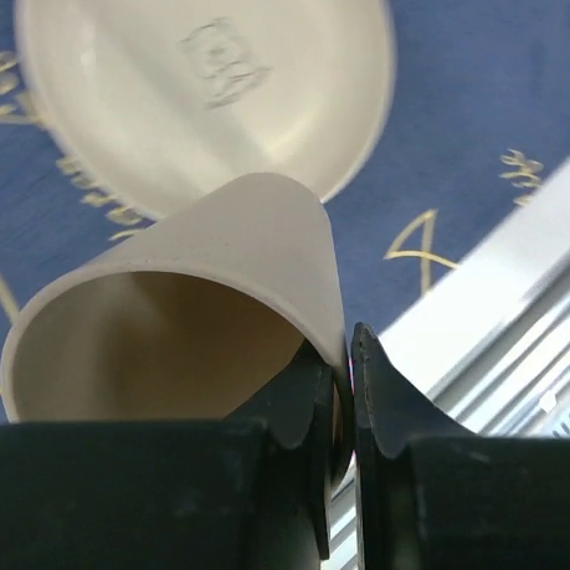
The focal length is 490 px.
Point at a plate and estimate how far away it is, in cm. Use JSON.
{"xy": [180, 85], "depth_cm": 28.0}
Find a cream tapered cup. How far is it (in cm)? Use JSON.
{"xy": [175, 324], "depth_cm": 17.0}
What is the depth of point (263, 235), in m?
0.130
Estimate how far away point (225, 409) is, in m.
0.162
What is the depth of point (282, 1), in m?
0.287
